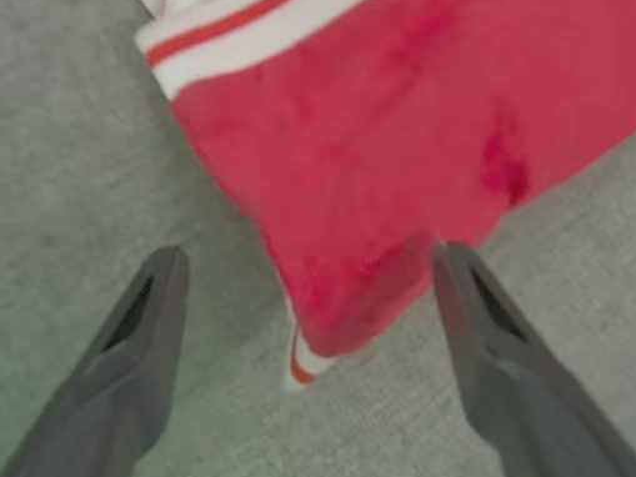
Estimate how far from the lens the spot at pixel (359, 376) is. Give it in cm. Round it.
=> It's about 15cm away.
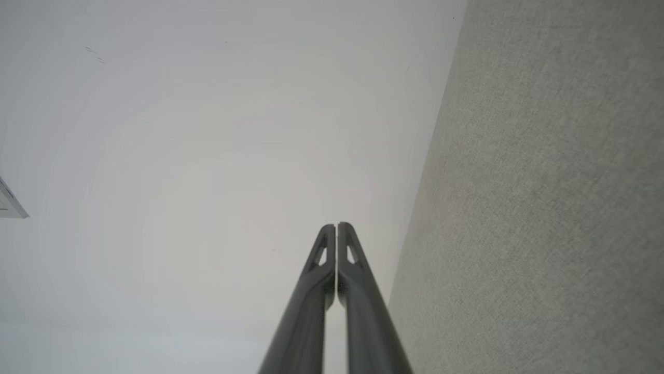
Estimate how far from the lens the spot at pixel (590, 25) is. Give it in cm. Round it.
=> It's about 13cm away.
